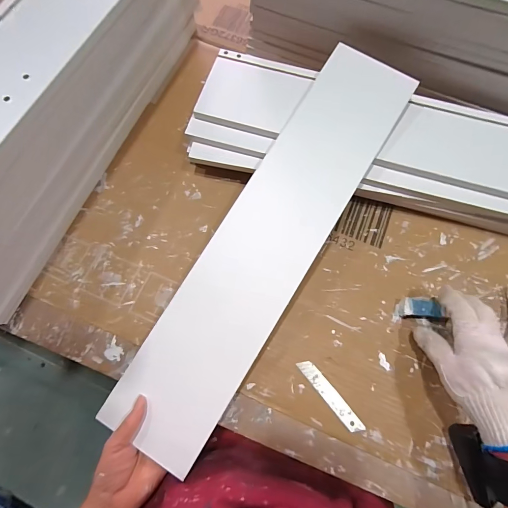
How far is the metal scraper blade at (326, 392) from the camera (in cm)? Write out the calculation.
Endpoints: (302, 361), (359, 431)
Real size ≈ 10.9 cm
Size in pixels = √((359 - 302)² + (431 - 361)²) = 90 px
Focal length ≈ 300 px
Depth = focal length · real size / size in pixels = 300 · 10.9 / 90 = 36.3 cm
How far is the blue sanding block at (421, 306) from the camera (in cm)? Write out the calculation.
Endpoints: (398, 307), (444, 309)
Real size ≈ 5.9 cm
Size in pixels = √((444 - 398)² + (309 - 307)²) = 46 px
Depth = focal length · real size / size in pixels = 300 · 5.9 / 46 = 38.5 cm
